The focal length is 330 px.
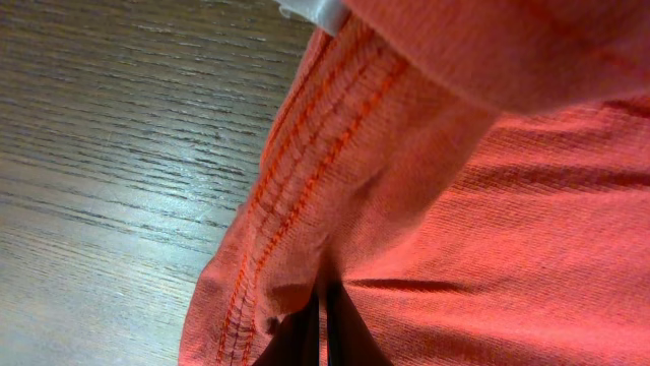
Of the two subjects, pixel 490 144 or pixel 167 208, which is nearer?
pixel 490 144

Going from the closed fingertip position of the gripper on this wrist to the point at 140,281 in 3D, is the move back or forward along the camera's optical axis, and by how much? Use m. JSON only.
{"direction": "forward", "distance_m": 0.025}

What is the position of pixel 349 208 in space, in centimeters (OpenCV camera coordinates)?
(0.6, 0.6, 7.7)

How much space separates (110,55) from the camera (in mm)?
79

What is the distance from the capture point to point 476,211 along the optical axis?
0.075m

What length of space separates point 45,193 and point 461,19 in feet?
0.429

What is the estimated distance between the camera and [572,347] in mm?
91

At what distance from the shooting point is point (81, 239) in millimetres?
115

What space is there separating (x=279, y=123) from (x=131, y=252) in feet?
0.253

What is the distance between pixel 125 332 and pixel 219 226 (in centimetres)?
8.7

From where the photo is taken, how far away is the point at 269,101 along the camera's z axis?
0.249 feet

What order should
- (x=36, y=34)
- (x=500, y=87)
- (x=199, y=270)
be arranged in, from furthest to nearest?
1. (x=199, y=270)
2. (x=36, y=34)
3. (x=500, y=87)

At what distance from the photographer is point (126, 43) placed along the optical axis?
0.076 metres

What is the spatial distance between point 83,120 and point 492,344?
133mm

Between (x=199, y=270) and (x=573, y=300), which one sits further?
(x=199, y=270)

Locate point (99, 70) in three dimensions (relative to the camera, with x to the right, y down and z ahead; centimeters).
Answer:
(-5.7, -2.8, 8.1)

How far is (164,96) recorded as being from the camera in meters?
0.081

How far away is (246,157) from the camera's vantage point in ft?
0.278

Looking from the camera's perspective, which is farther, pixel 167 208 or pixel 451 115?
pixel 167 208

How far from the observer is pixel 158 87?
0.080 meters

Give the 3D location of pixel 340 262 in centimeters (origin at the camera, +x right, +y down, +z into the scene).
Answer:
(0.4, 2.1, 8.7)

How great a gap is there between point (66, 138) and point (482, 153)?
11.1cm

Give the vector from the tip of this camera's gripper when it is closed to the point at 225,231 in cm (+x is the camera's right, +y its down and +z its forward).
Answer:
(-2.9, -1.9, 0.4)

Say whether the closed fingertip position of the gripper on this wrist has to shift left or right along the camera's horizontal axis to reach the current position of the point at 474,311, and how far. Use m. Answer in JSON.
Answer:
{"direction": "right", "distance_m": 0.042}

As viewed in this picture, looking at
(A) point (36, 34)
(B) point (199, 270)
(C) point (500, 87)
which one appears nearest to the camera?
(C) point (500, 87)

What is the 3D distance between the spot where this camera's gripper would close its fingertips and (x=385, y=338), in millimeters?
26

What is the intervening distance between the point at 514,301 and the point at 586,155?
0.042 metres
